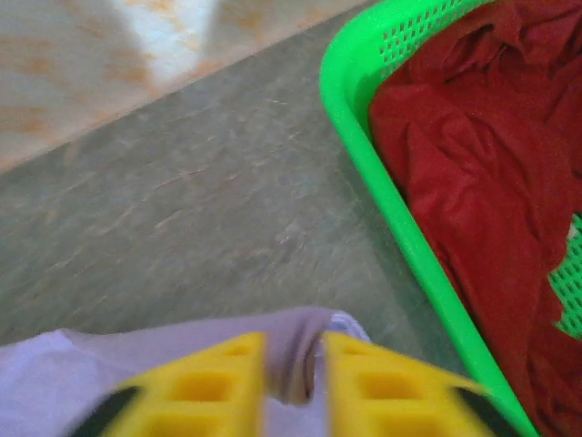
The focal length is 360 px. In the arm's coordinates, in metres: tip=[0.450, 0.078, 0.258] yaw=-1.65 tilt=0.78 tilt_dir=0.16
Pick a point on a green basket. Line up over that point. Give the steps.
Green basket: pixel (383, 36)
Spot straight below the gripper: (357, 331)
Offset right in the picture ≈ 0.039 m
Offset up in the picture ≈ 0.223 m
Picture right, in the arm's axes = (cos(yaw), sin(yaw)) = (cos(-1.65), sin(-1.65)) = (-0.079, -0.997)
Picture up, in the arm's axes = (-sin(yaw), cos(yaw)) = (0.997, -0.079)
Move = offset right × picture right + offset up × picture up = 0.039 × (-0.079, -0.997) + 0.223 × (0.997, -0.079) = (0.219, -0.057) m
New position = tip + move = (0.450, 0.078) + (0.219, -0.057) = (0.669, 0.021) m
Distance to move = √(0.219² + (-0.057)²) = 0.226 m
Already lined up (within 0.02 m)? 0.226 ≥ 0.02, so no
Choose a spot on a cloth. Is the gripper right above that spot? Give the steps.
Cloth: pixel (476, 127)
Spot straight below the gripper: (357, 331)
Offset right in the picture ≈ 0.104 m
Offset up in the picture ≈ 0.152 m
Picture right, in the arm's axes = (cos(yaw), sin(yaw)) = (cos(-1.65), sin(-1.65)) = (-0.079, -0.997)
Picture up, in the arm's axes = (-sin(yaw), cos(yaw)) = (0.997, -0.079)
Move = offset right × picture right + offset up × picture up = 0.104 × (-0.079, -0.997) + 0.152 × (0.997, -0.079) = (0.143, -0.116) m
New position = tip + move = (0.450, 0.078) + (0.143, -0.116) = (0.593, -0.038) m
Distance to move = √(0.143² + (-0.116)²) = 0.184 m
Lined up (within 0.02 m)? 0.184 ≥ 0.02, so no
